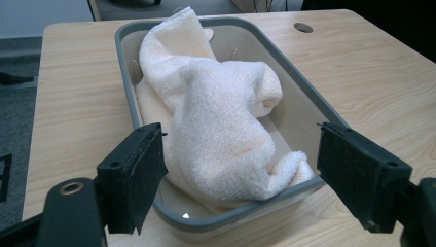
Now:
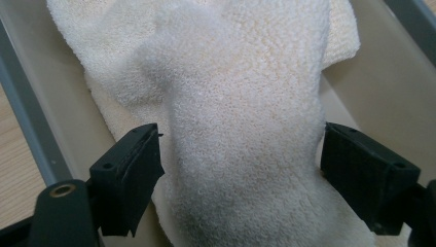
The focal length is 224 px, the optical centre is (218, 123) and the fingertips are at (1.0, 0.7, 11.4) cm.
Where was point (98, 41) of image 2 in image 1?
[159, 67]
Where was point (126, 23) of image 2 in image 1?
[174, 64]
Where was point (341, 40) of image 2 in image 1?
[271, 86]
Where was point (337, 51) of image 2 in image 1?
[269, 91]
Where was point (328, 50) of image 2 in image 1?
[265, 89]
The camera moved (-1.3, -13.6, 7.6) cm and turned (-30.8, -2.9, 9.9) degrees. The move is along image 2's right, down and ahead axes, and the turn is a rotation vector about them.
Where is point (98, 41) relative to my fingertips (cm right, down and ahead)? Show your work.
Match in image 1: (159, 67)
Lens distortion: small
Without the rotation = (159, 67) rotated by (30.8, 2.9, -9.9) degrees = (129, -80)
Parallax in y = -80 - 41 = -121 px
Pixels from centre = -80 - 123 = -203 px
Depth = (focal length * move down - pixels from centre * move ahead) / parallax = (224 * (-13.6) - (-203) * 7.6) / (-121) = (-3046.4 - (-1542.8)) / (-121) = -1503.6 / (-121) = 12.4 cm
Right of the camera = (x - centre x) * depth / focal length = (98 - 218) * 12.4 / 224 = -6.6 cm
Down from the camera = (y - centre y) * depth / focal length = (41 - 123) * 12.4 / 224 = -4.5 cm
Offset = (right, down, depth) - fingertips = (-6.6, -4.5, 12.4) - (1.0, 0.7, 11.4) = (-7.6, -5.2, 1.0) cm
Between the fingers? no
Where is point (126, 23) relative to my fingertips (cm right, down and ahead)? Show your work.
Match in image 1: (174, 64)
Lens distortion: small
Without the rotation = (174, 64) rotated by (30.8, 2.9, -9.9) degrees = (147, -90)
Parallax in y = -90 - 23 = -113 px
Pixels from centre = -90 - 123 = -213 px
Depth = (focal length * move down - pixels from centre * move ahead) / parallax = (224 * (-13.6) - (-213) * 7.6) / (-113) = (-3046.4 - (-1618.8)) / (-113) = -1427.6 / (-113) = 12.6 cm
Right of the camera = (x - centre x) * depth / focal length = (126 - 218) * 12.6 / 224 = -5.2 cm
Down from the camera = (y - centre y) * depth / focal length = (23 - 123) * 12.6 / 224 = -5.6 cm
Offset = (right, down, depth) - fingertips = (-5.2, -5.6, 12.6) - (1.0, 0.7, 11.4) = (-6.2, -6.3, 1.2) cm
Between the fingers? no
